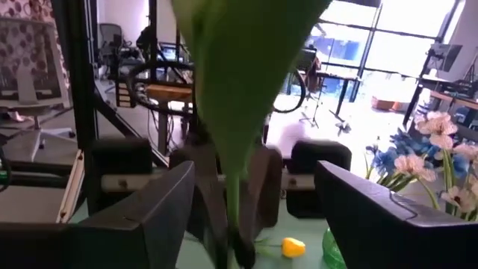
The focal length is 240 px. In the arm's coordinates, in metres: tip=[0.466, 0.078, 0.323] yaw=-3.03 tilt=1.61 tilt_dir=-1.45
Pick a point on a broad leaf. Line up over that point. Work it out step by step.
Broad leaf: at (239, 68)
Going straight down, the gripper lands at: (253, 224)
Gap right in the picture ≈ -0.016 m
Gap up in the picture ≈ -0.013 m (measured parallel to the ground, though from here the point appears above the landing spot)
Picture right, in the arm's axes = (cos(yaw), sin(yaw)) = (cos(-3.03), sin(-3.03)) = (-0.994, -0.111)
Picture up, in the arm's axes = (-sin(yaw), cos(yaw)) = (0.111, -0.994)
Move = gap right * picture right + gap up * picture up = -0.016 * (-0.994, -0.111) + (-0.013) * (0.111, -0.994) = (0.014, 0.015) m
New position = tip + move = (0.466, 0.078) + (0.014, 0.015) = (0.480, 0.093) m
Distance to move = sqrt(0.014^2 + 0.015^2) = 0.021 m
Lined up to begin with (within 0.02 m)? 0.021 >= 0.02, so no
